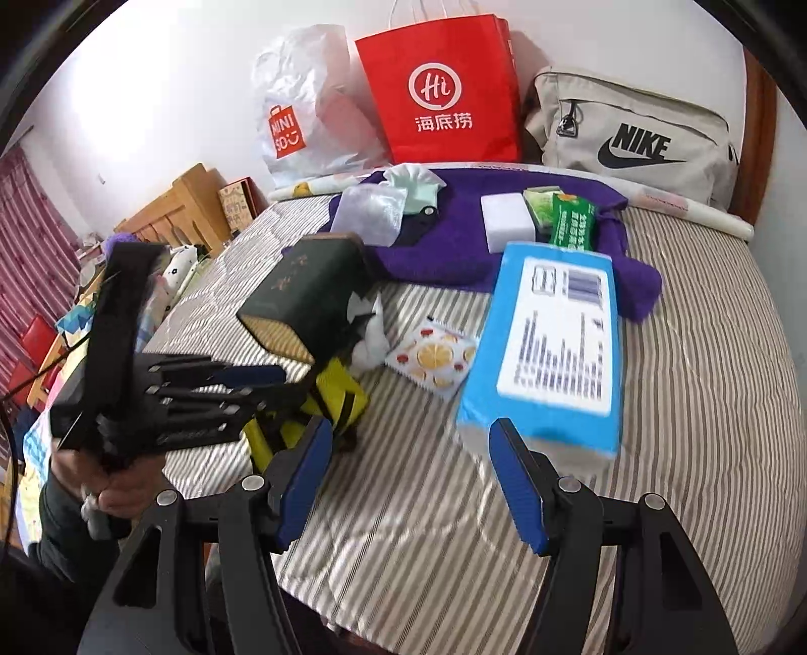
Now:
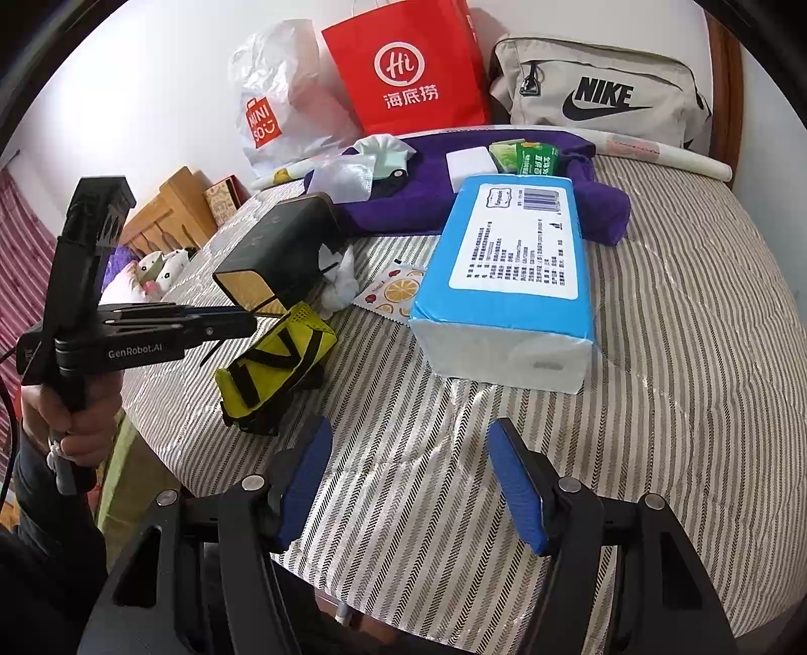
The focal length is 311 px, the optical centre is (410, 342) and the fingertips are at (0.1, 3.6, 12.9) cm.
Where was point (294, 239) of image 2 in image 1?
[323, 287]
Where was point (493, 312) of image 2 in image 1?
[536, 422]
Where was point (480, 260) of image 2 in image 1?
[526, 362]
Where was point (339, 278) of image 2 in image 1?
[368, 332]
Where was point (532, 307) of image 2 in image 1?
[571, 421]
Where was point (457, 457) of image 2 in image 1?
[482, 527]
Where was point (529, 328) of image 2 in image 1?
[565, 439]
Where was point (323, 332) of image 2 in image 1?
[355, 395]
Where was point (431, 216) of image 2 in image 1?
[465, 272]
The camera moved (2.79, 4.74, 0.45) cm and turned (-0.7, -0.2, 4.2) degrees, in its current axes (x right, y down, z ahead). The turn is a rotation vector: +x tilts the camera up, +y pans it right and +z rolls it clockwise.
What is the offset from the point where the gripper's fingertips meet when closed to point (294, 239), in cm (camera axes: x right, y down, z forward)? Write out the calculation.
Same point in image 1: (323, 287)
Lens distortion: too large to triangulate
Depth by eye ≈ 25.1 cm
Right of the camera ≈ -10.3 cm
Down from the camera ≈ -9.2 cm
Offset = (right, down, depth) − fingertips = (-10.3, -9.2, 25.1) − (0.1, 3.6, 12.9) = (-10.4, -12.8, 12.2) cm
Would closing now pinch that exact spot? no
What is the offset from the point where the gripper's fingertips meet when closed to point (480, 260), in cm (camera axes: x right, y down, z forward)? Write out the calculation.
Same point in image 1: (526, 362)
Lens distortion: small
Without the rotation = (526, 362) rotated by (0.7, 0.2, -4.2) degrees = (528, 350)
Disparity in y = 350 − 260 = 90 px
Pixels from centre = 350 − 342 = 8 px
Depth = (focal length × move down − pixels from centre × move ahead) ÷ disparity = (311 × 4.74 − 8 × 0.45) ÷ 90 = (1474.14 − 3.6) ÷ 90 = 1470.54 ÷ 90 = 16.3 cm
Right of the camera ≈ 3.8 cm
Down from the camera ≈ -4.5 cm
Offset = (right, down, depth) − fingertips = (3.8, -4.5, 16.3) − (0.1, 3.6, 12.9) = (3.7, -8.1, 3.4) cm
Would closing now pinch that exact spot? no
